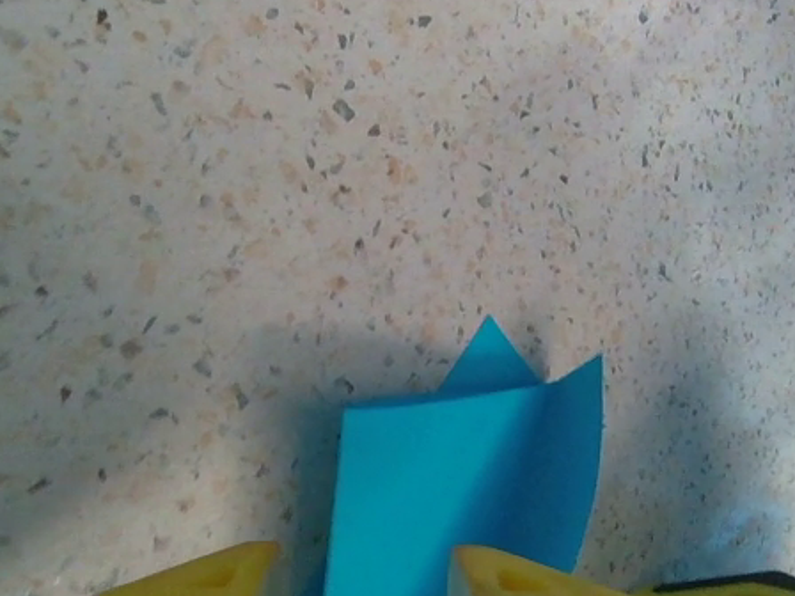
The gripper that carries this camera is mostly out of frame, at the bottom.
**Estimate depth: the cyan-blue paper at <487, 460>. Answer in centimetres.**
approximately 14.3 centimetres

**Is the cyan-blue paper at <487, 460> located on the left relative to the gripper in this image?**
no

